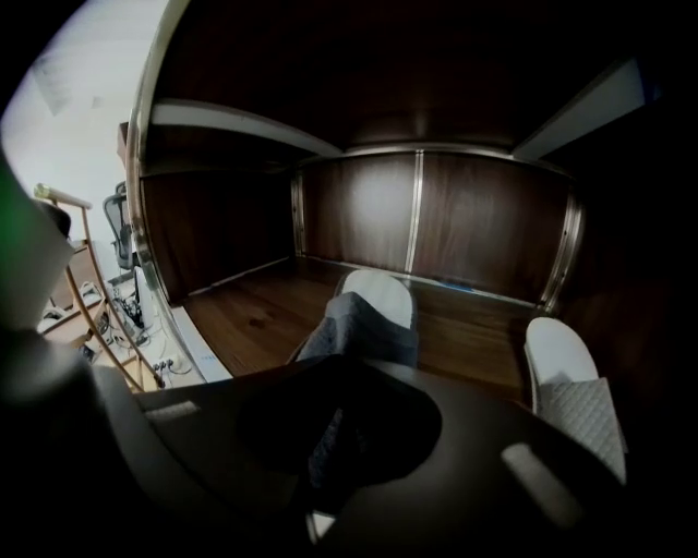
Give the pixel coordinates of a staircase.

not in frame

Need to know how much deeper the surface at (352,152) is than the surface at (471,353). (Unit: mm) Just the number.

177

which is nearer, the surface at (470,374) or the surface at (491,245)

surface at (470,374)

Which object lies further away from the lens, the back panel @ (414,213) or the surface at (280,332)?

back panel @ (414,213)

